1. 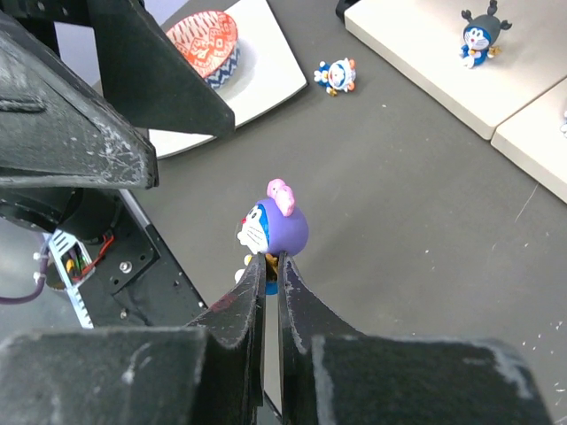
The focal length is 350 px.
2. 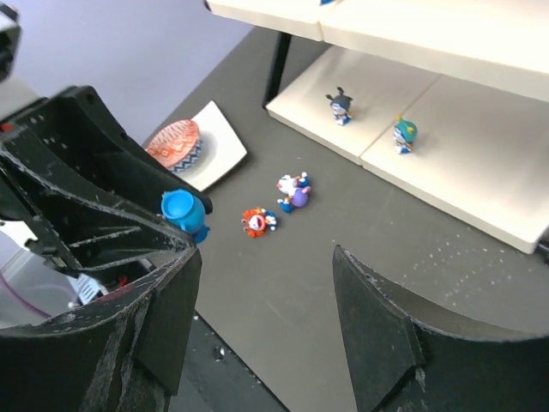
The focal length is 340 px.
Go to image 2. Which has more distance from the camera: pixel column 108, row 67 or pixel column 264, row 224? pixel column 108, row 67
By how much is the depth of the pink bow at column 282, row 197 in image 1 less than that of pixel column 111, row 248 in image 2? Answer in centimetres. 9.0cm
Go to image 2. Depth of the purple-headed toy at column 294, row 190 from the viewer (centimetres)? 49.1cm
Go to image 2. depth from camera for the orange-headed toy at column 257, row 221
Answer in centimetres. 49.3cm
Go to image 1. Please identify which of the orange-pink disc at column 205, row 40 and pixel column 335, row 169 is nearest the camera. pixel column 335, row 169
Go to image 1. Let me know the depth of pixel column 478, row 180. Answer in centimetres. 32.0cm
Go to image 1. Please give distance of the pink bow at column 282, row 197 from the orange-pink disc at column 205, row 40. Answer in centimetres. 40.5cm
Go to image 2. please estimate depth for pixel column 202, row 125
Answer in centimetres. 69.3cm
